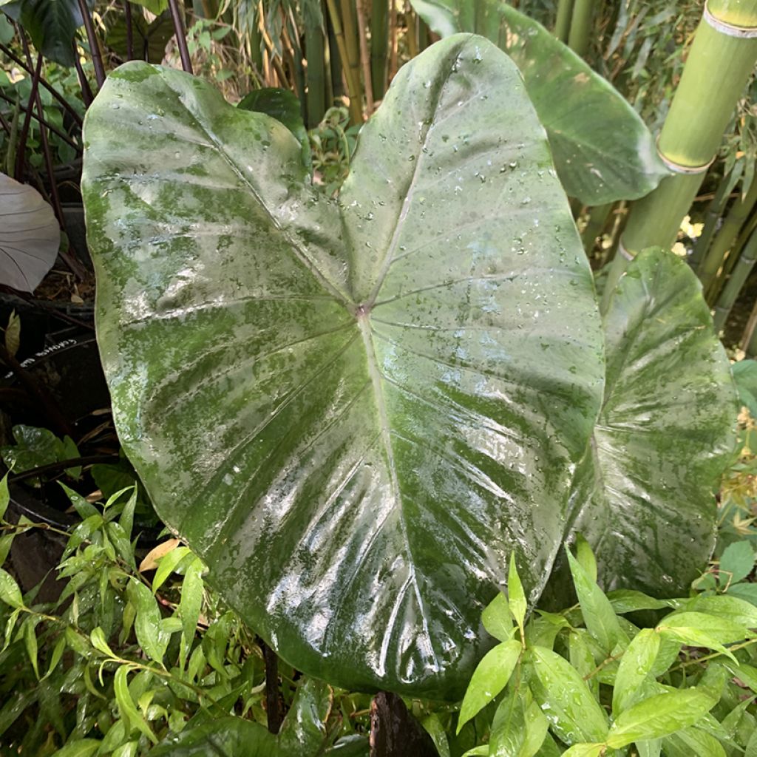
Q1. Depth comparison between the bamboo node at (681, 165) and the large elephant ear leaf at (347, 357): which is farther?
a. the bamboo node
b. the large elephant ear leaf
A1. a.

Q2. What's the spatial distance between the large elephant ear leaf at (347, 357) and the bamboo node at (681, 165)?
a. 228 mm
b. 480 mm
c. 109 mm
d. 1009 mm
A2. b.

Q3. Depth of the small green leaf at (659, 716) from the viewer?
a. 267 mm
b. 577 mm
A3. b.

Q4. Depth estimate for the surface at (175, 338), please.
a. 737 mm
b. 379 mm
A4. a.

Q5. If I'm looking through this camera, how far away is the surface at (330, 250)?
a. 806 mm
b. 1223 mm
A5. a.

